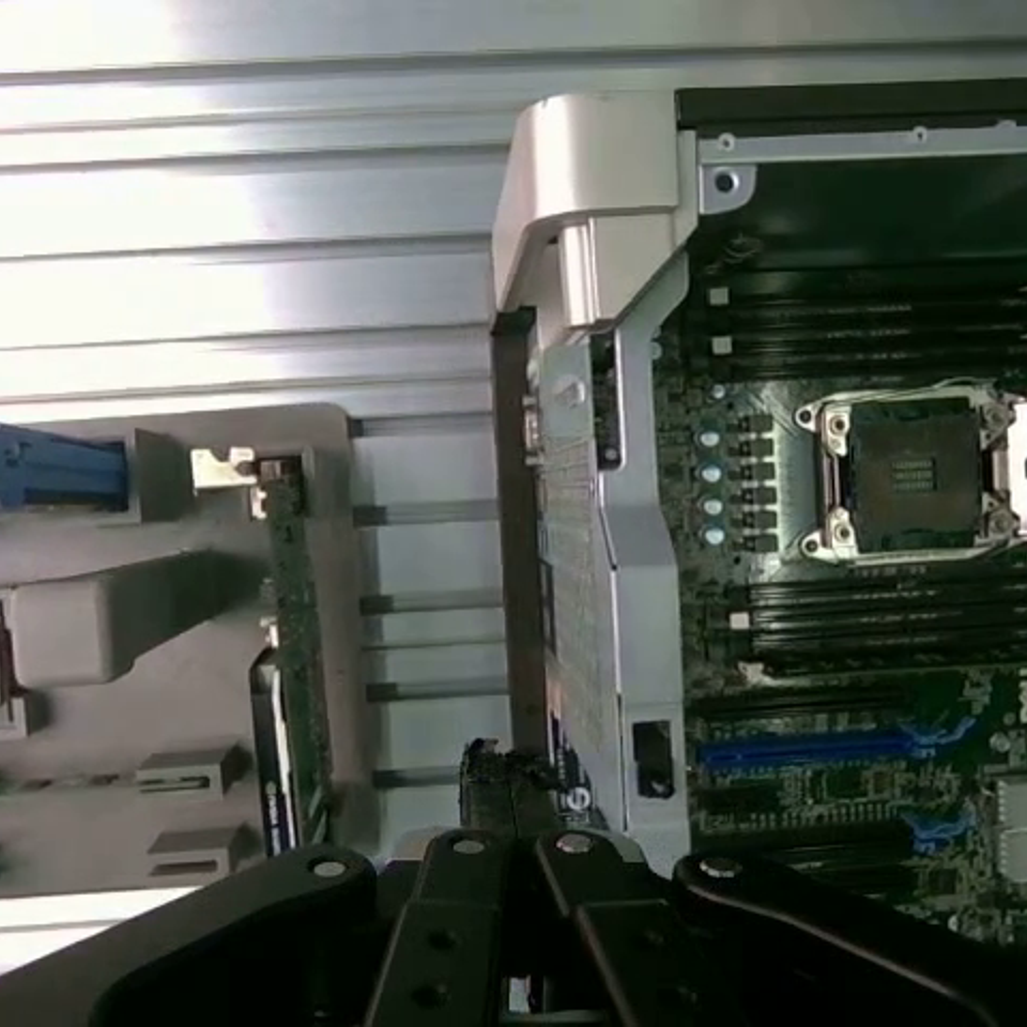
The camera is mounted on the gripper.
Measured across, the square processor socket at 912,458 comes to 8 cm.
